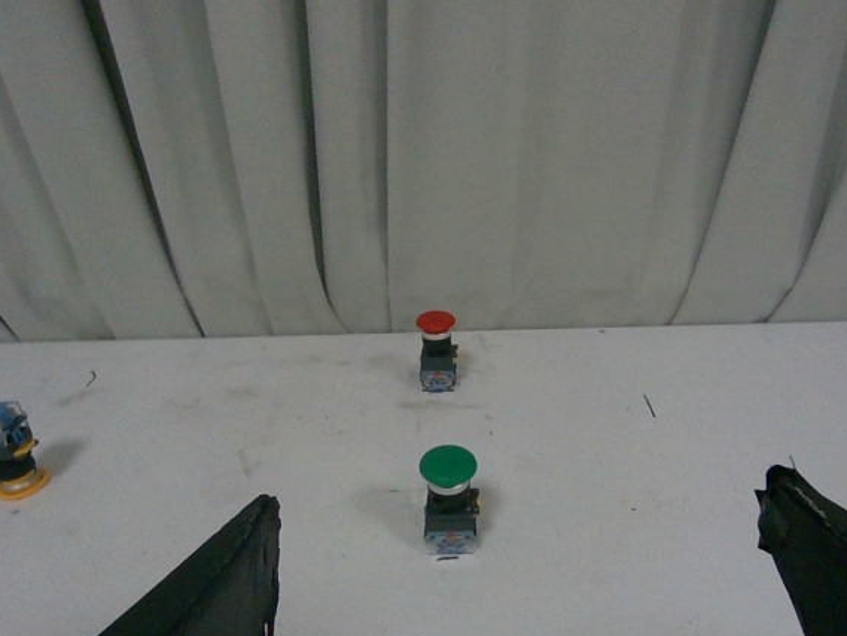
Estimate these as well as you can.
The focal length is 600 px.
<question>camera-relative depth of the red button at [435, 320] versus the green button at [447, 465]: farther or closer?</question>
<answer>farther</answer>
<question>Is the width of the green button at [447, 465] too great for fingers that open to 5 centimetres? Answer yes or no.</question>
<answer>no</answer>
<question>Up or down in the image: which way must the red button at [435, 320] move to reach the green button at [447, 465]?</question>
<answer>down</answer>
